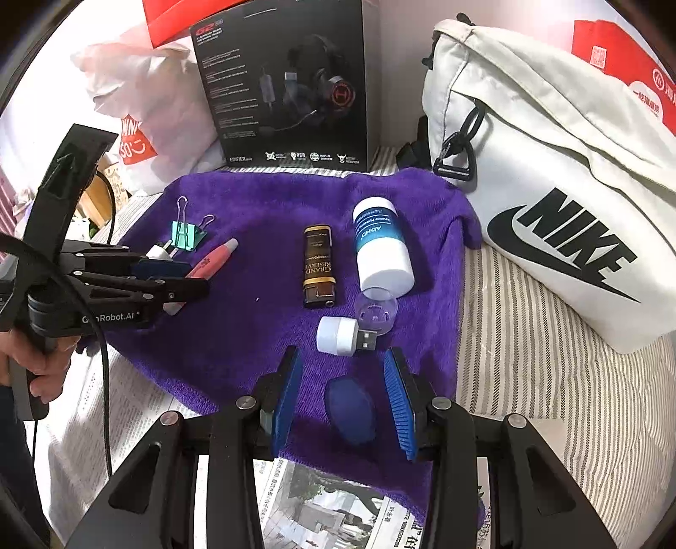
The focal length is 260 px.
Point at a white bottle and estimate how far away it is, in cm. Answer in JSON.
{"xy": [383, 262], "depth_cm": 15.8}
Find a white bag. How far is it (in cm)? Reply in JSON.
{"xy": [170, 120], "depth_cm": 22.7}
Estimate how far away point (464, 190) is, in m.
0.18
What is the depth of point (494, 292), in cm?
18.5
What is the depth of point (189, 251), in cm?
22.9
